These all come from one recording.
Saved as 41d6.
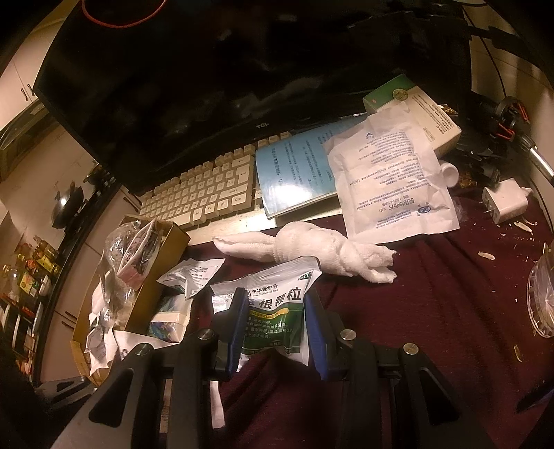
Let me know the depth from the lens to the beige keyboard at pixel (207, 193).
That's 316 millimetres.
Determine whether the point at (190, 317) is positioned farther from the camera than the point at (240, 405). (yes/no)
Yes.
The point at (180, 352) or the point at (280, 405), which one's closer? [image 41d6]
That would be the point at (180, 352).
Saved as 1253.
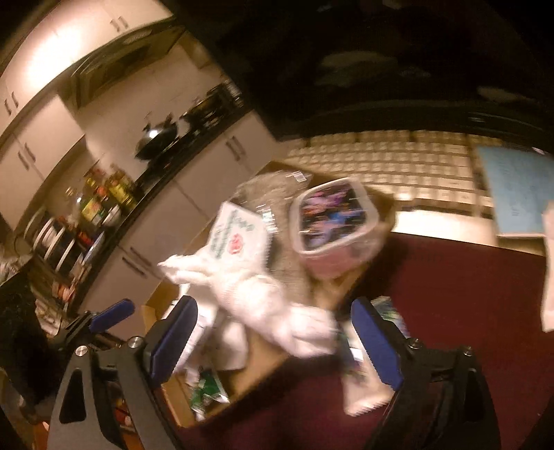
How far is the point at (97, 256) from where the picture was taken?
680 millimetres or so.
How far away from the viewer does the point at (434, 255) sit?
Around 171 millimetres.
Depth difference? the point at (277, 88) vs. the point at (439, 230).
Roughly 102 millimetres farther from the camera.
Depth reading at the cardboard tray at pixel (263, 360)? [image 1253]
The depth is 181 millimetres.
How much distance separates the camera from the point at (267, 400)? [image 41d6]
About 139 millimetres from the camera.
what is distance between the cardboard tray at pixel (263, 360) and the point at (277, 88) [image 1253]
approx 372 millimetres
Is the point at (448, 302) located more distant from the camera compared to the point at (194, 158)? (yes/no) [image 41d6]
No.
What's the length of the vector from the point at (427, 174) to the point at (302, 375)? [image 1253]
My estimate is 256 millimetres.
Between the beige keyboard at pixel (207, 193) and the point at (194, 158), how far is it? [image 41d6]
approx 95 millimetres
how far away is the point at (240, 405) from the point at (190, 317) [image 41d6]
Best guess: 109 millimetres.
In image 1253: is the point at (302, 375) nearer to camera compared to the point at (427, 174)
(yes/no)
Yes.
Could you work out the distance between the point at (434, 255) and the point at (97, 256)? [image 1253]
Best guess: 1051 millimetres.
